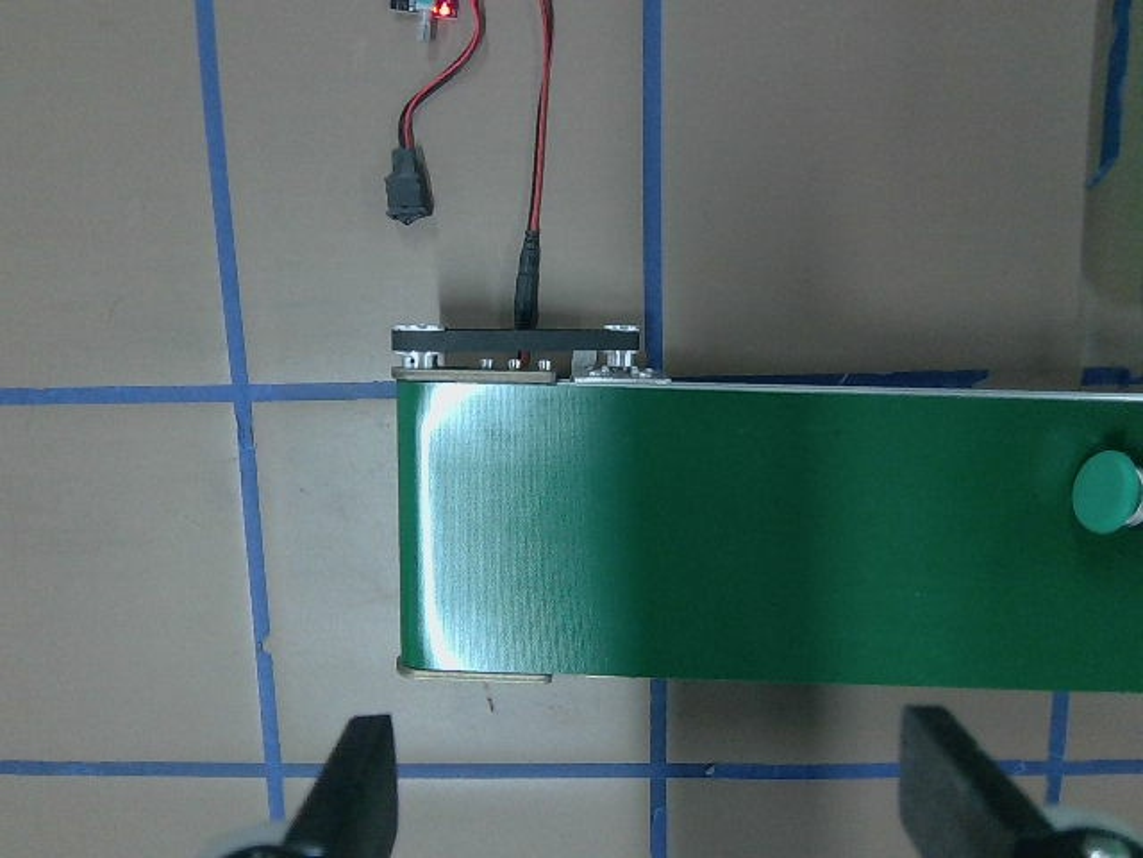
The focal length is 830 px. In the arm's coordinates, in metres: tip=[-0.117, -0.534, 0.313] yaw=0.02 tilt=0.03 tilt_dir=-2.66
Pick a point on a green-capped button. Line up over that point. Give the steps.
Green-capped button: at (1104, 492)
Where the gripper would land: (619, 484)
Offset right in the image ≈ 0.230 m
Offset up in the image ≈ -0.007 m
Image right, in the arm's axes = (cos(yaw), sin(yaw)) = (cos(0.02), sin(0.02)) = (1.000, 0.020)
Image up, in the arm's axes = (-sin(yaw), cos(yaw)) = (-0.020, 1.000)
Move = offset right · image right + offset up · image up = 0.230 · (1.000, 0.020) + (-0.007) · (-0.020, 1.000) = (0.230, -0.002) m
New position = tip + move = (-0.117, -0.534) + (0.230, -0.002) = (0.113, -0.536) m
Length of the move = √(0.230² + (-0.002)²) = 0.230 m
Lined up before moving (within 0.02 m)? 0.230 ≥ 0.02, so no
